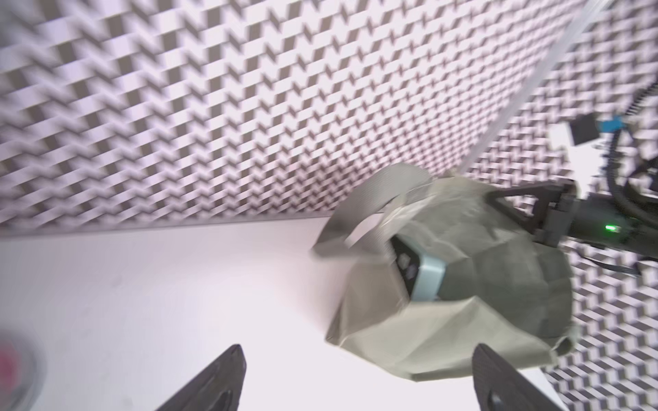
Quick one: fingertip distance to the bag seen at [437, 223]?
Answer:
About 32.9 cm
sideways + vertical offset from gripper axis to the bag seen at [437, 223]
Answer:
Right 16.1 cm, then down 9.8 cm
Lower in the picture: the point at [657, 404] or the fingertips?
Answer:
The point at [657, 404]
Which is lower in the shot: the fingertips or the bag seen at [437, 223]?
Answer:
The fingertips
